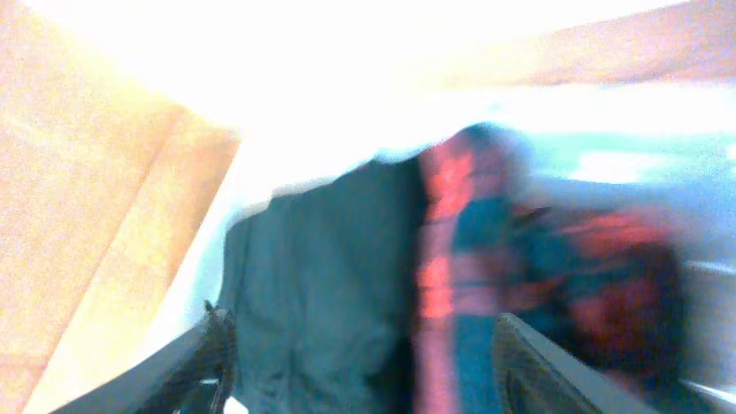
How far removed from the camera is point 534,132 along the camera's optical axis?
13.08 inches

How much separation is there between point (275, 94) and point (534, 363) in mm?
601

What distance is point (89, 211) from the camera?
2.179ft

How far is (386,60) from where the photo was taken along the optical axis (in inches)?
18.46

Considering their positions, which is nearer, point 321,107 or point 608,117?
point 608,117

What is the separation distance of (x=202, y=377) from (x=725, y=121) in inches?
13.49

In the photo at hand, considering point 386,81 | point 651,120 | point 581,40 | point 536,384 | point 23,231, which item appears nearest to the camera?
point 536,384

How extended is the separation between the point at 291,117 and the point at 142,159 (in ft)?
1.171

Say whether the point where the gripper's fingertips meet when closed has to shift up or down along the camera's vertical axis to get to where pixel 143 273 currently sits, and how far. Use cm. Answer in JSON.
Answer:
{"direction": "down", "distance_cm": 8.4}

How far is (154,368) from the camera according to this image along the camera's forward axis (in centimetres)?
6.5

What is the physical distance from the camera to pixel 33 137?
601mm

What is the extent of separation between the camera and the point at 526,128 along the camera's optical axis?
1.113 feet

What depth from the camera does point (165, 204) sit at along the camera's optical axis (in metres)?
0.706

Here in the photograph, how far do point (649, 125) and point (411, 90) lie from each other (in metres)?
0.247

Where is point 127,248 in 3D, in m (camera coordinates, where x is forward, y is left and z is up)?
(0.692, 0.444, -0.081)

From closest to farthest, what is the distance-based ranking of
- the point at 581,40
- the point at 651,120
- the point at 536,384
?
the point at 536,384 → the point at 651,120 → the point at 581,40

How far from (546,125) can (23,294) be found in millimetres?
798

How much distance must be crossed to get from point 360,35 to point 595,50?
24.9 centimetres

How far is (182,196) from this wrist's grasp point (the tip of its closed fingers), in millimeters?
692

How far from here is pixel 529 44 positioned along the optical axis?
0.377m

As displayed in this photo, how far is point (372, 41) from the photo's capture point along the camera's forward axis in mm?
450

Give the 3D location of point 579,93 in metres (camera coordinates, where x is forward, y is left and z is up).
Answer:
(0.324, -0.188, 0.098)

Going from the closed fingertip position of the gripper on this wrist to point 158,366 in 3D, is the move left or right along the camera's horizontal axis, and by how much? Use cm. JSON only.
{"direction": "left", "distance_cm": 3.6}

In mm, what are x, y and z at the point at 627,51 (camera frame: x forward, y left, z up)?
(315, -224, 132)

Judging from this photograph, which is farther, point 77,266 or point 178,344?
point 77,266

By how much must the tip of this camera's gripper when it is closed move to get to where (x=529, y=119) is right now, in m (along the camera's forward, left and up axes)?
(0.246, -0.152, 0.114)

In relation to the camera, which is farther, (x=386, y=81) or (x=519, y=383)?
(x=386, y=81)
